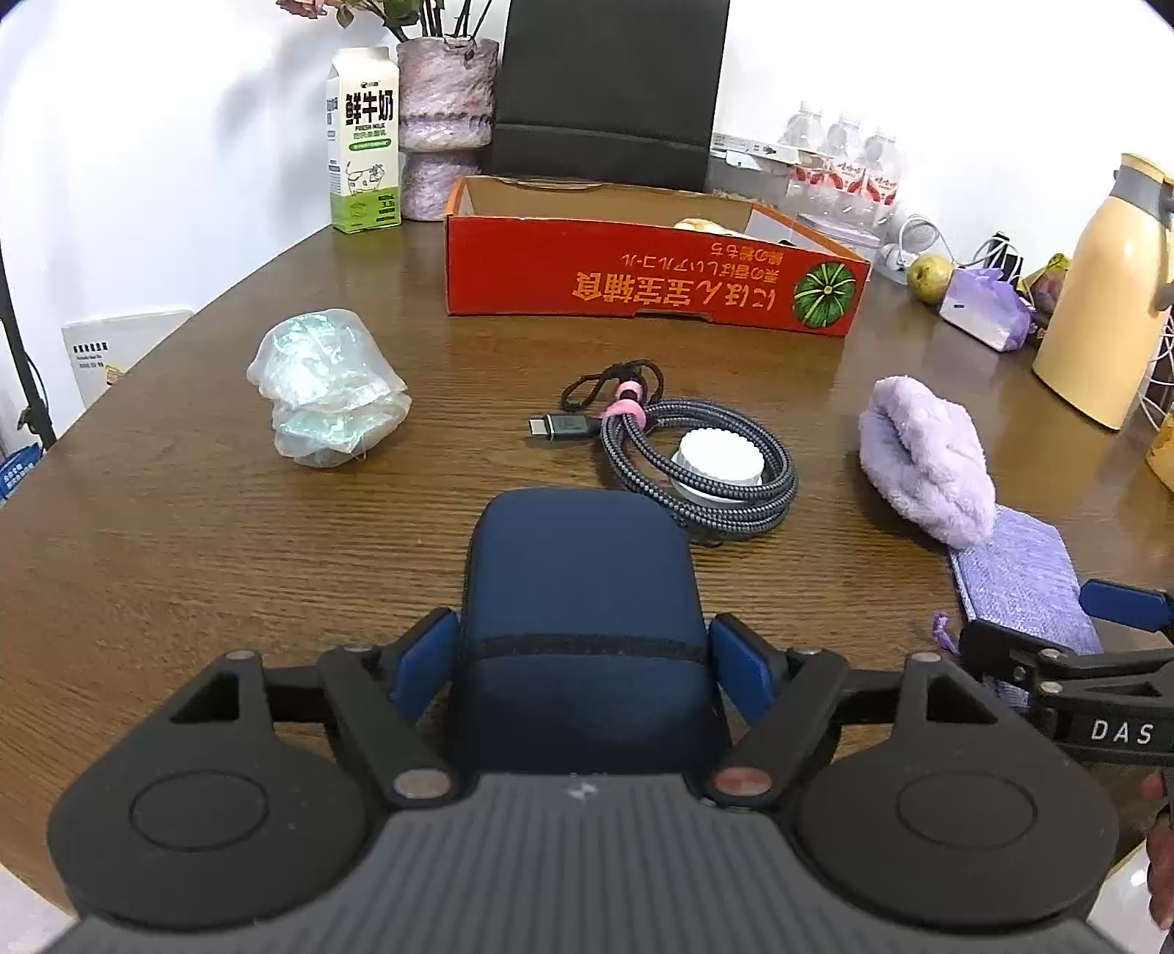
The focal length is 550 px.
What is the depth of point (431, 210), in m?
0.594
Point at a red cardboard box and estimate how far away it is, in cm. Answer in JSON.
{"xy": [646, 276], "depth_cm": 36.0}
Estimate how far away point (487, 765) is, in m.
0.108
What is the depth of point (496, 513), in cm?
17.0
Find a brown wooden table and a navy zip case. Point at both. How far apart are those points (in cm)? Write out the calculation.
Brown wooden table: at (184, 558), depth: about 17.2 cm
Navy zip case: at (580, 579), depth: about 14.8 cm
Gap in the image plane: about 15.6 cm
Depth gap = 17.2 - 14.8 = 2.4 cm
Total distance = sqrt(gap in the image plane^2 + depth gap^2) = sqrt(15.6^2 + 2.4^2) = 15.8 cm
